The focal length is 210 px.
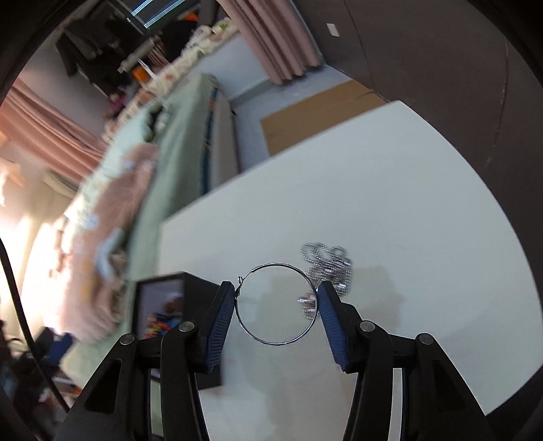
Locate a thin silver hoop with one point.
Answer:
(276, 304)

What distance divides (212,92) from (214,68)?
14.31 inches

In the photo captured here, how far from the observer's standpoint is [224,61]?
1132 millimetres

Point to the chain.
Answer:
[327, 268]

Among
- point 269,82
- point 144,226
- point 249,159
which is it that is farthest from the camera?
point 269,82

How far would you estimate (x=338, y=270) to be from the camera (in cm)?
18.1

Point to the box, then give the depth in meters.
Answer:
[163,306], 0.227 meters

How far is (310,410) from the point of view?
131 millimetres

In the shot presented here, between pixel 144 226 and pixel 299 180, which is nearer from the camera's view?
pixel 299 180

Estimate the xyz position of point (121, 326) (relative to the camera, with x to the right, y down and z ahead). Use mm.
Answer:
(-309, 186, 307)

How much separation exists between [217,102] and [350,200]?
48.62 inches

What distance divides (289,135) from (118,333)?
1.078 metres

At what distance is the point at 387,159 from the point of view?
0.646ft

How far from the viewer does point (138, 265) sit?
1.170 feet

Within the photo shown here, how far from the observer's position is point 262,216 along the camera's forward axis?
0.249 m

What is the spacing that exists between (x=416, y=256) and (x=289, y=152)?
20.9cm

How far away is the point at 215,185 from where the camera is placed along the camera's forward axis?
0.650 metres

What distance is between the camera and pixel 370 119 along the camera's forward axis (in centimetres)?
22.9

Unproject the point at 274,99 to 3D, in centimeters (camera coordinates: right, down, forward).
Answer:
(-0.6, -95.7, 127.6)

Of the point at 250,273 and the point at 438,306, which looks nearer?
the point at 438,306
